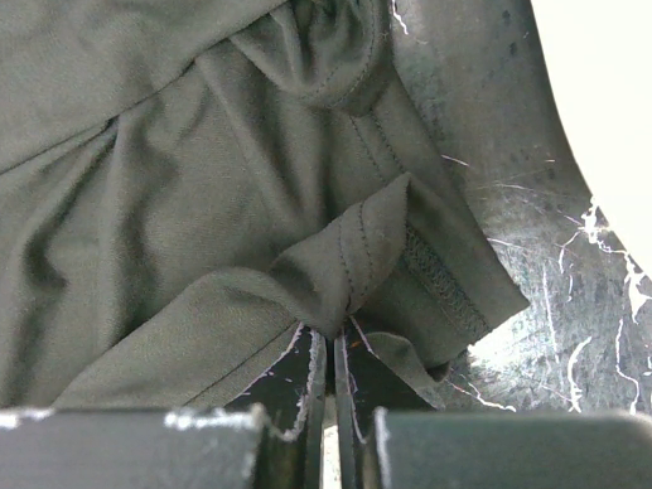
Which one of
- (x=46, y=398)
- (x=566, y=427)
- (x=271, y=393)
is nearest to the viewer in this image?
(x=566, y=427)

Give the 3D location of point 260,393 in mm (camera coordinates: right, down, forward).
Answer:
(-12, 26, 86)

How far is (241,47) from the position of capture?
160mm

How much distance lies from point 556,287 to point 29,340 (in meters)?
0.190

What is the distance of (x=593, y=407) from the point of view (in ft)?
0.510

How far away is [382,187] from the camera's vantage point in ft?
0.527

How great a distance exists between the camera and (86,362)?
18.6 centimetres

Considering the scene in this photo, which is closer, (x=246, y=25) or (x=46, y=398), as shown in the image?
(x=246, y=25)

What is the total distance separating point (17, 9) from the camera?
0.171m

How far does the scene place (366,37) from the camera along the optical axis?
15.3 centimetres

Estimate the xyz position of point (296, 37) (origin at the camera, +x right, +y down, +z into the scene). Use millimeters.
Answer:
(-9, -65, 157)

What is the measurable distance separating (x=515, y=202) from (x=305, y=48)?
0.270ft

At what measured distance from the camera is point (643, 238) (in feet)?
0.475

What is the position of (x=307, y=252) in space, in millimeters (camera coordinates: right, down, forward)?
(-6, 3, 158)

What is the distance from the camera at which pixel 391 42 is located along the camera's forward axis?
15.6 cm

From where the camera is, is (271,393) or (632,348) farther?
(632,348)

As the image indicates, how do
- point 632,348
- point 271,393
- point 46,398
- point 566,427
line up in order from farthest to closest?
point 46,398 > point 632,348 > point 271,393 > point 566,427

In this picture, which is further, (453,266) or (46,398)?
(46,398)

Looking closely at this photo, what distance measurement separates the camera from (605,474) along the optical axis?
0.030 meters

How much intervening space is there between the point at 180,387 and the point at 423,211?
105 millimetres

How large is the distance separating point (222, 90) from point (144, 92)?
28 mm

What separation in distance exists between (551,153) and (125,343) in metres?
0.155

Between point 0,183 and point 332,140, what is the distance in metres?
0.123
